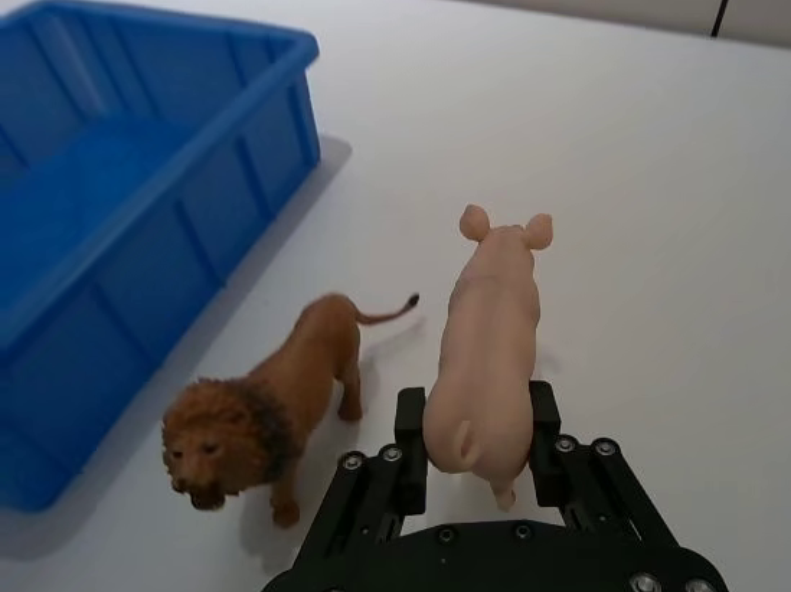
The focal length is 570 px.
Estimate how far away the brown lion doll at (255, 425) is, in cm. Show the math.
Real size ≈ 7.9 cm
Endpoints: (205, 509), (336, 294)
Apparent size = √((336 − 205)² + (509 − 294)²) = 252 px
Distance = focal length × real size / apparent size = 570 × 7.9 / 252 = 17.9 cm
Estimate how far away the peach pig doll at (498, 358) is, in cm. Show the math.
Real size ≈ 2.8 cm
Endpoints: (440, 351), (535, 363)
Apparent size = √((535 − 440)² + (363 − 351)²) = 96 px
Distance = focal length × real size / apparent size = 570 × 2.8 / 96 = 16.6 cm
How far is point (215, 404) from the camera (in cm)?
14.8
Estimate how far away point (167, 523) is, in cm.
19.5
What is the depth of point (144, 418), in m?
0.222
